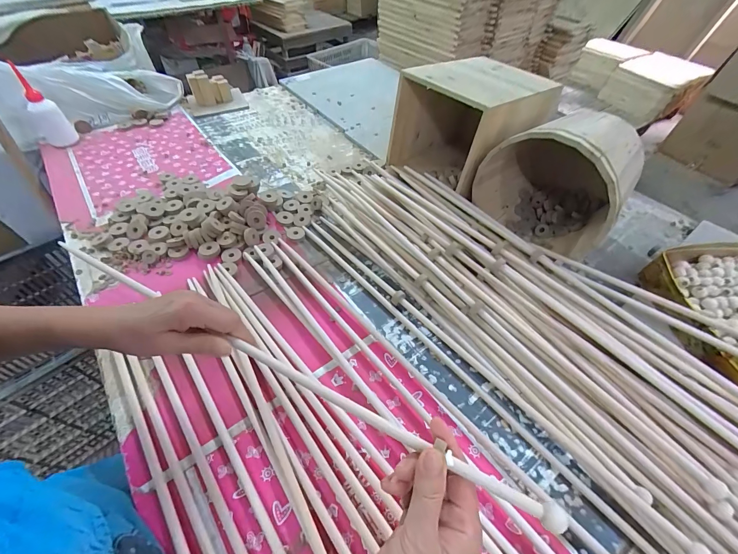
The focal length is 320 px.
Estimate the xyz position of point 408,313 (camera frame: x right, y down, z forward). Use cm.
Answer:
(6.6, 6.0, 53.0)

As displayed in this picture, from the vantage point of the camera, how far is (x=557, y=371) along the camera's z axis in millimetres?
446

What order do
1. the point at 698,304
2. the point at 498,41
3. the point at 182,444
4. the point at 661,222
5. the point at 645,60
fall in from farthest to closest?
the point at 645,60 → the point at 498,41 → the point at 661,222 → the point at 698,304 → the point at 182,444

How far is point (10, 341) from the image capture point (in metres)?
0.288

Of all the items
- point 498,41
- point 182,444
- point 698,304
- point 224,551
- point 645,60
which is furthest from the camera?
point 645,60

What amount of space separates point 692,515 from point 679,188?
2.163 m

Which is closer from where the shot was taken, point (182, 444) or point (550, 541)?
point (550, 541)

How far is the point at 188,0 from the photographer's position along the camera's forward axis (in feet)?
5.311

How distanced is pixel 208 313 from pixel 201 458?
0.191m

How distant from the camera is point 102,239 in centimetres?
60.1

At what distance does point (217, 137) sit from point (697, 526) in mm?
1123

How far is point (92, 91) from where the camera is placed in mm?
842

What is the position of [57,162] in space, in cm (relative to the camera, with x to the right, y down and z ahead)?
(-78.0, -28.6, 80.0)

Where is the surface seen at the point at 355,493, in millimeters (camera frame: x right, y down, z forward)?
(-16, 251, 371)

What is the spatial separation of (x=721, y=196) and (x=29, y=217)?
292.8cm

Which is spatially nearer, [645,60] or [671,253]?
[671,253]

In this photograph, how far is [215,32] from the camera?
209.8 centimetres

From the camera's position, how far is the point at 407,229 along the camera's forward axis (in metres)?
0.567

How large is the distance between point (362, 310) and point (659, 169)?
7.428 ft

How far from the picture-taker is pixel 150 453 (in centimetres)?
38.7

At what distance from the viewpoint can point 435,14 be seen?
101.0 cm

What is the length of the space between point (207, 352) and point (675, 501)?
1.777ft

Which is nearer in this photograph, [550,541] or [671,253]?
[550,541]
